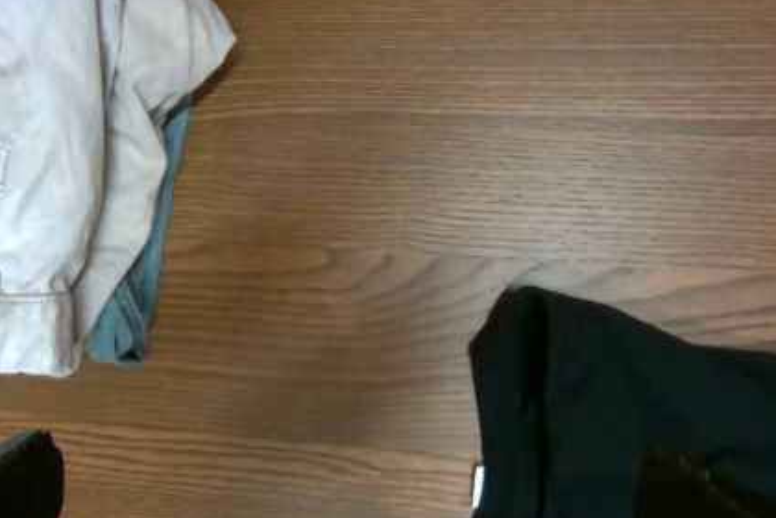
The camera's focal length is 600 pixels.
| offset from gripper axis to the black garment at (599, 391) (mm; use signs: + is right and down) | [146, 157] |
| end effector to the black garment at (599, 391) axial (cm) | 21.1 |
